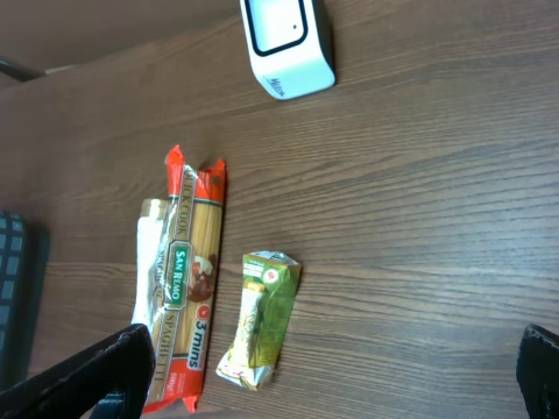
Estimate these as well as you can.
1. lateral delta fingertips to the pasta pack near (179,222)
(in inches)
7.2 left
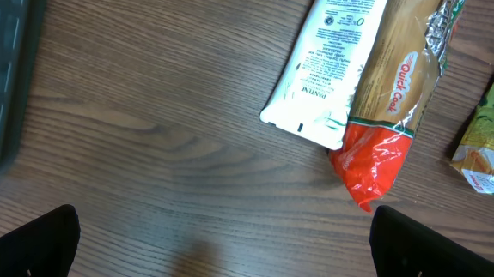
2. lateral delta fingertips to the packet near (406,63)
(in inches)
5.6 right
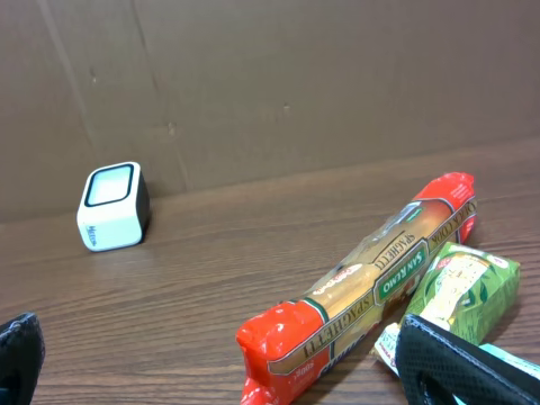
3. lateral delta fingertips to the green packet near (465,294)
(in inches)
6.7 right
